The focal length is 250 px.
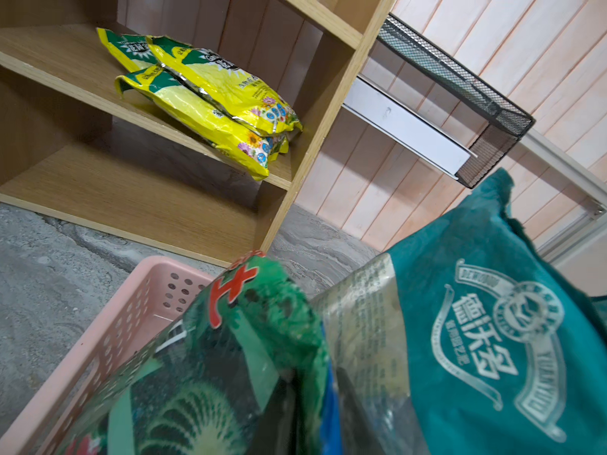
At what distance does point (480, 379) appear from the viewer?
0.099 m

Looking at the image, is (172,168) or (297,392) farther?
(172,168)

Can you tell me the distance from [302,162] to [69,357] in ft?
0.813

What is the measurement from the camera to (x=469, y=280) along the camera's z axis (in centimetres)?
12.5

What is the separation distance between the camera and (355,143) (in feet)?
1.808

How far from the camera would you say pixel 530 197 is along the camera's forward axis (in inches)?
22.81

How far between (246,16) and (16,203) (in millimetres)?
469

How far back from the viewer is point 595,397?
0.076 metres

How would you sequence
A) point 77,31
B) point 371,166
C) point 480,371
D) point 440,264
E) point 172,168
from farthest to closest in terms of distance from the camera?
point 371,166
point 172,168
point 77,31
point 440,264
point 480,371

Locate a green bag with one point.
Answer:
[231, 354]

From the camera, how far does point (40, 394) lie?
15.8cm

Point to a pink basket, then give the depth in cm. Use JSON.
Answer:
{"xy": [140, 300], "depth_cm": 25.0}

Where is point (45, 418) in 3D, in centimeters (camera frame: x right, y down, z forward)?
(-15.2, 10.6, 15.4)

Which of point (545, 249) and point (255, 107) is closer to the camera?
point (255, 107)

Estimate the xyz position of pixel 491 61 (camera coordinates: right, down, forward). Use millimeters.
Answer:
(363, -300, 483)

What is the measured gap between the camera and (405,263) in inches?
6.83

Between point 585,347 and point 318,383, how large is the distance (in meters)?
0.093

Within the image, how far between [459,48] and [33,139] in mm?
692

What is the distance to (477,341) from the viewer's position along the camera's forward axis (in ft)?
0.350
